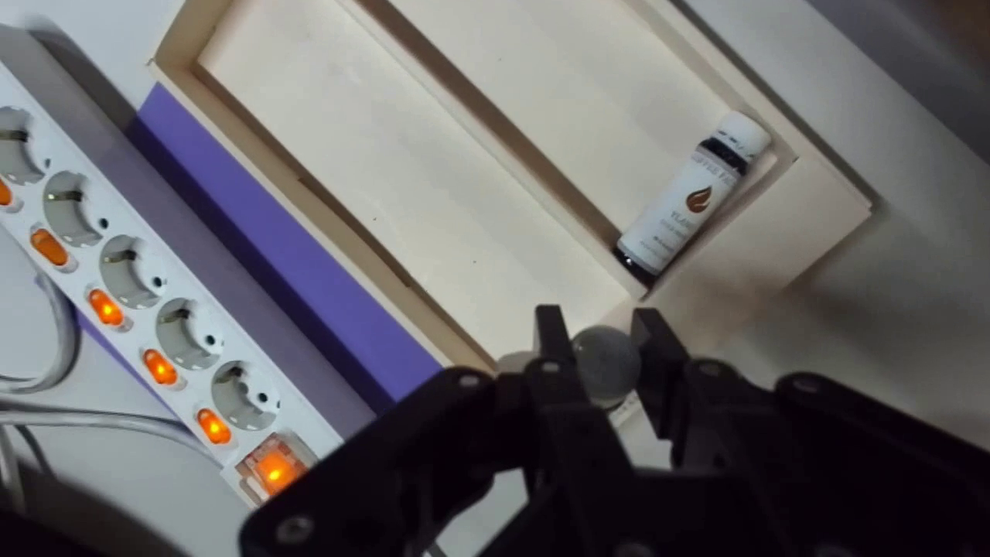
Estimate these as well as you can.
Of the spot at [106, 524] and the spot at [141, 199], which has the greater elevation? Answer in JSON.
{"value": "spot at [141, 199]"}
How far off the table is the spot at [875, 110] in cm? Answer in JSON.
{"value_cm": 0.0}
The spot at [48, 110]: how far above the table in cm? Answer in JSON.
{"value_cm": 3.9}
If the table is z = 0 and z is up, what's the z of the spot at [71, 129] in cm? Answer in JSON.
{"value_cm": 3.6}
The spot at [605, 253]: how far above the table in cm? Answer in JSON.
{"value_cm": 2.3}
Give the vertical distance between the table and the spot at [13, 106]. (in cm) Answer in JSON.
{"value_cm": 4.0}
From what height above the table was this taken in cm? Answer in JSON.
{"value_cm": 28.3}
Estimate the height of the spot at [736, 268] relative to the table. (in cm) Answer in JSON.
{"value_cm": 3.0}
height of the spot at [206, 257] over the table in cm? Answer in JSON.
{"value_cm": 2.3}
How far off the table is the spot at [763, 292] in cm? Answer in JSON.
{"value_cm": 3.0}
